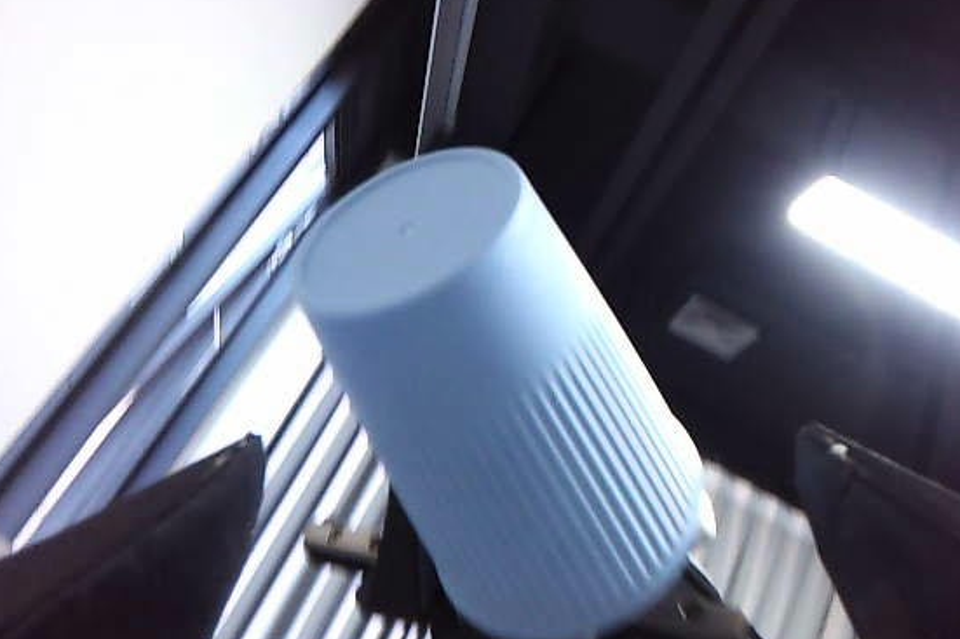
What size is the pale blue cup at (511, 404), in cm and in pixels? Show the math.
Physical size ≈ 14.1 cm
Edges: (392, 169), (623, 623)
Size in the image = √((623 - 392)² + (623 - 169)²) = 509 px
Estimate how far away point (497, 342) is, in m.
0.189
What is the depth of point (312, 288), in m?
0.204
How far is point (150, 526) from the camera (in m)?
0.098
